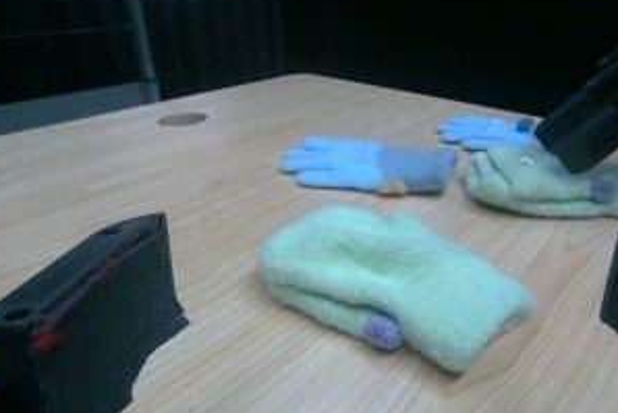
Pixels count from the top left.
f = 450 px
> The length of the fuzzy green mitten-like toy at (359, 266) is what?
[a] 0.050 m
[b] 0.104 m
[b] 0.104 m
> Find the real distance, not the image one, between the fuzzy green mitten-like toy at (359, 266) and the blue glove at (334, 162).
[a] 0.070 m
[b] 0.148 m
[b] 0.148 m
